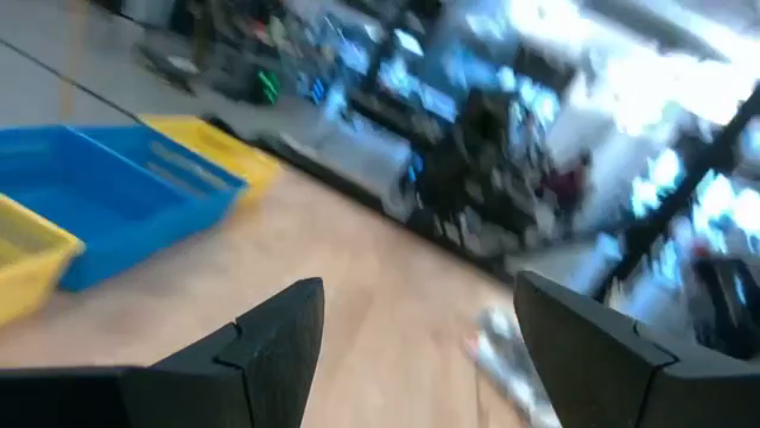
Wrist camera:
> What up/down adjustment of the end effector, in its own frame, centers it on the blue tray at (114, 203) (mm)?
down: 55
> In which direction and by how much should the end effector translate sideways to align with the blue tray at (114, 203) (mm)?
left: 265
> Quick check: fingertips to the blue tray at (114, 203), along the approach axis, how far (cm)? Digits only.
24.6
